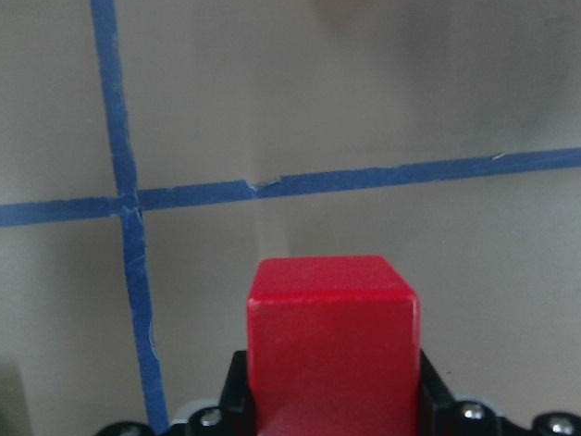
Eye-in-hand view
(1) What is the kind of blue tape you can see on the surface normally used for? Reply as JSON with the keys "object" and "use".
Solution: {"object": "blue tape", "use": "masking or marking off areas"}
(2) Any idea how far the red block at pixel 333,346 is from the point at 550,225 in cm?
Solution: 16.0
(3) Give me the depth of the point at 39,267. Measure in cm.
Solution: 19.8
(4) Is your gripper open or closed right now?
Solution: Closed on the red block
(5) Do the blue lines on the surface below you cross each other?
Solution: Yes, they cross
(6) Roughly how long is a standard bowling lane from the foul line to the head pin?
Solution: About 18 metres (60 feet)
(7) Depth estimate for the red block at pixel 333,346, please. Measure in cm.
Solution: 12.6
